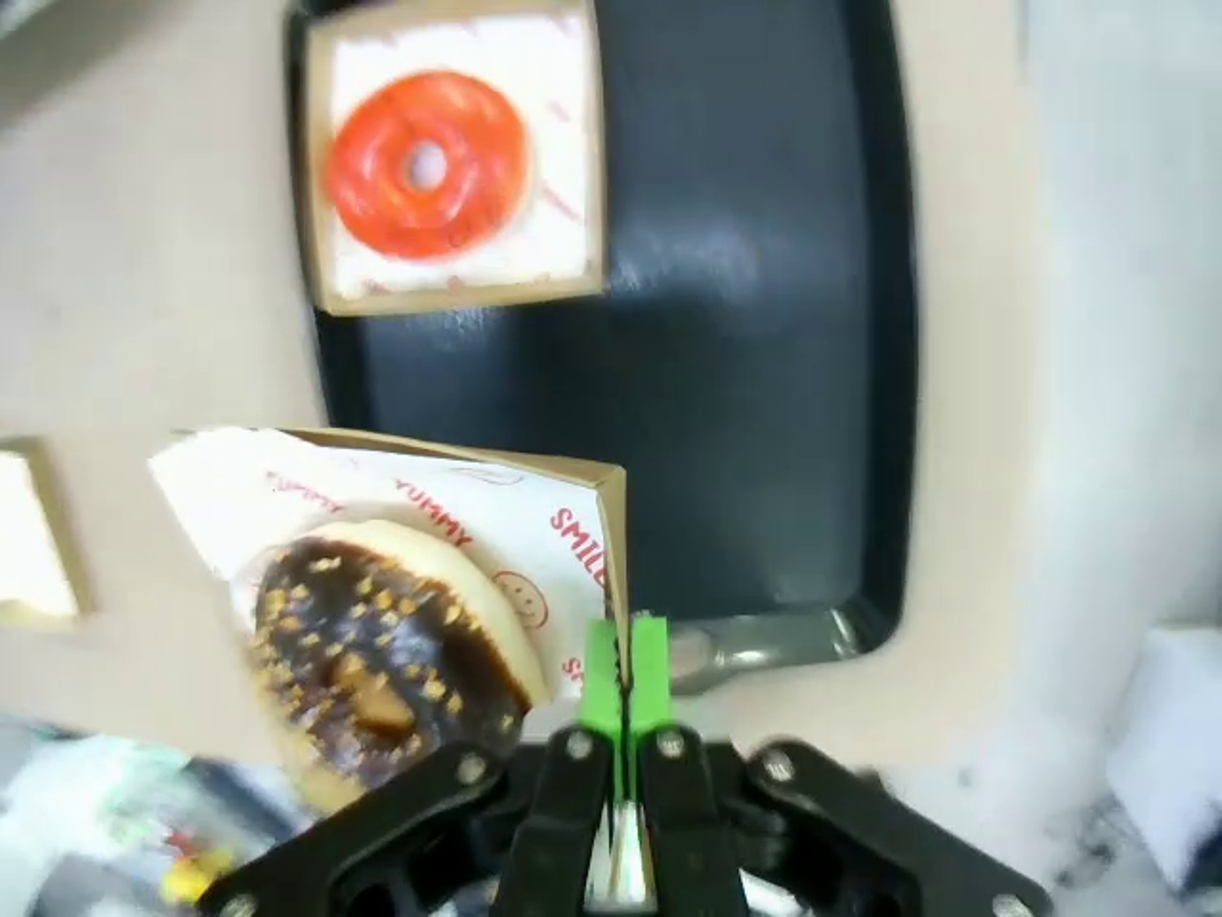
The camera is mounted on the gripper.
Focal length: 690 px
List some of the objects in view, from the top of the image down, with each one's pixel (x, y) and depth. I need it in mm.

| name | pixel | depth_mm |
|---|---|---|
| red donut | [373, 182] | 273 |
| black tray | [747, 354] | 325 |
| chocolate donut | [384, 644] | 153 |

